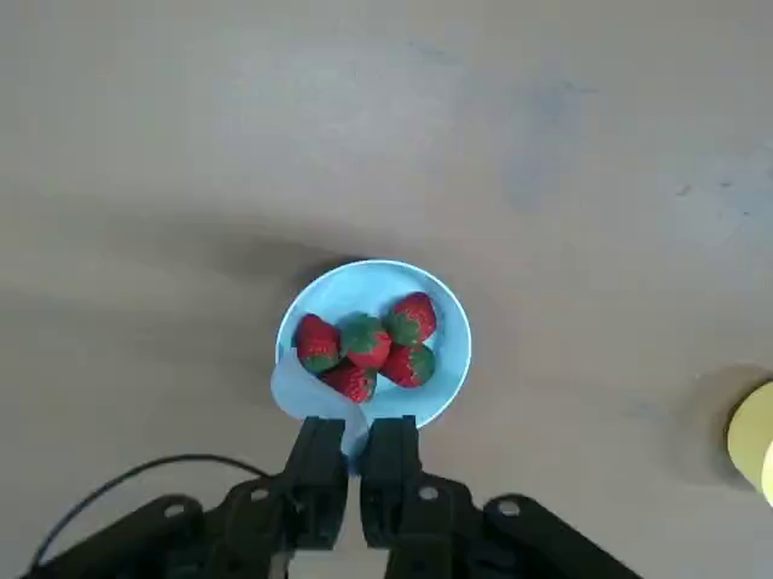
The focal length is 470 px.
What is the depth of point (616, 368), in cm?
37.3
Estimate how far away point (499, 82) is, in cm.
29.8
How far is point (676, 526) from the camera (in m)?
0.43
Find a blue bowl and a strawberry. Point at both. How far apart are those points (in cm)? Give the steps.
Blue bowl: at (368, 286), depth ≈ 30.8 cm
Strawberry: at (412, 322), depth ≈ 29.1 cm
Offset across the image ≈ 3.6 cm
Depth offset = 30.8 - 29.1 = 1.7 cm
Total distance = √(offset across the image² + depth offset²) = √(3.6² + 1.7²) = 4.0 cm
